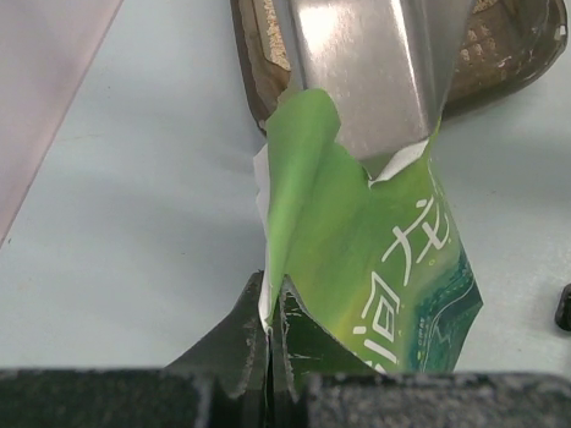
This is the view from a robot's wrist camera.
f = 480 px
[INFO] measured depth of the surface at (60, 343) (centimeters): 47.7
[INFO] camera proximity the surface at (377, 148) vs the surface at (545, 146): surface at (377, 148)
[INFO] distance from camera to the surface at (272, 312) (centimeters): 11.0
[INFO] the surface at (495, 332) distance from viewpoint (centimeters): 36.2
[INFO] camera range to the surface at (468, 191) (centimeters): 40.3
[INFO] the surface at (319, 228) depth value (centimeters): 15.2
